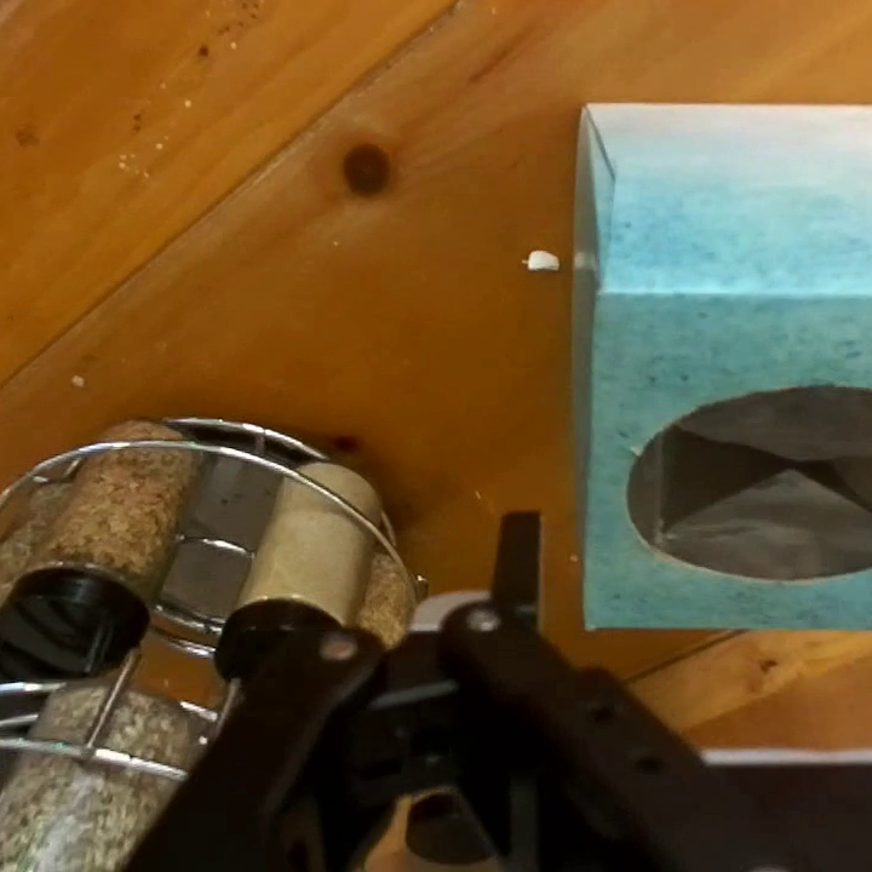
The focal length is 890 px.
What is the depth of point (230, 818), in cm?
8.6
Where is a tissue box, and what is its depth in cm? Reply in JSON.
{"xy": [827, 304], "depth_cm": 18.3}
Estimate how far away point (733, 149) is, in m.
0.25
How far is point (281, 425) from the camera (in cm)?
37.1
